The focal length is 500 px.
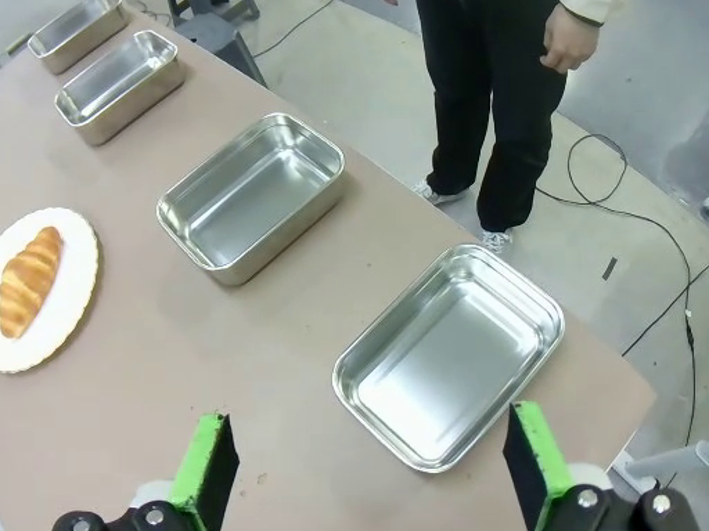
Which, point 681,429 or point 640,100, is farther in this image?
point 640,100

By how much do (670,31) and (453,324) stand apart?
8.094ft

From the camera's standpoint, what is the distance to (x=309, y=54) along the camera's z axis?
2.06m

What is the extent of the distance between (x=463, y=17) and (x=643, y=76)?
1.45m

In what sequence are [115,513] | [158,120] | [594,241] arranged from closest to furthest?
[115,513] → [158,120] → [594,241]

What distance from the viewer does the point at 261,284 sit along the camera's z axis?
0.51m

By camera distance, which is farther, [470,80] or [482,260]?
[470,80]

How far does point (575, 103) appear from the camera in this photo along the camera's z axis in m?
1.77

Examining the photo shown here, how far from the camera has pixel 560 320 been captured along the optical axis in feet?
1.31

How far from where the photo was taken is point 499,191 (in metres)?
1.28

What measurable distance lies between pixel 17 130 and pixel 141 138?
29.2 centimetres

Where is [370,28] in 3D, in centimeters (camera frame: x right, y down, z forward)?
(7.5, -107.6, 209.2)

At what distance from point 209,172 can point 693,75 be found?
89.98 inches

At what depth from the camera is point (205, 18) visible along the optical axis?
1531mm

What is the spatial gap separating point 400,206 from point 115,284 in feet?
1.09

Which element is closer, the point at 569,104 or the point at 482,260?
the point at 482,260

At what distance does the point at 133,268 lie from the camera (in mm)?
534

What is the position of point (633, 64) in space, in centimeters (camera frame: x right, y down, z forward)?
(124.1, -90.5, 186.1)

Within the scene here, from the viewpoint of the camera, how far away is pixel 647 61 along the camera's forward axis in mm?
1867

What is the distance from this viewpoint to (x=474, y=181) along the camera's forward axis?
1.61 m

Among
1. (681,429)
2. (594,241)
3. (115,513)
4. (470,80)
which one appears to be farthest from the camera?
(594,241)

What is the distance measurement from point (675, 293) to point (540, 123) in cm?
80.5

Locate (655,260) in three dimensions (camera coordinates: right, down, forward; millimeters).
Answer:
(983, -24, 1429)
